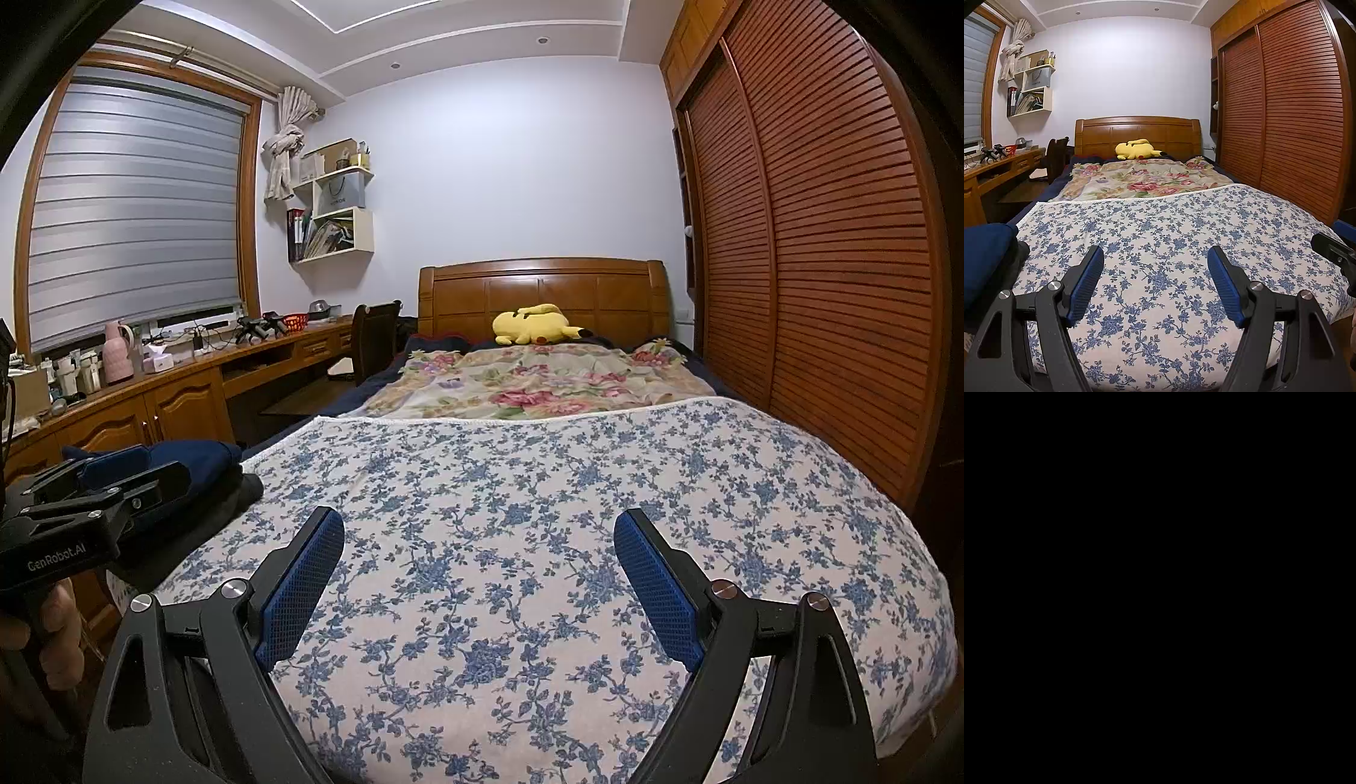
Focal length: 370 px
Work out whether the wooden desk @ 181,385 or pixel 455,570 is the more distant one.

The wooden desk @ 181,385.

i need the depth for pixel 541,415

Around 86.5 cm.

What's the z-distance of pixel 350,498 from the camera?

Around 52.8 cm.

Which lies at a shorter distance from the camera: pixel 604,467 or pixel 387,597?

Pixel 387,597.

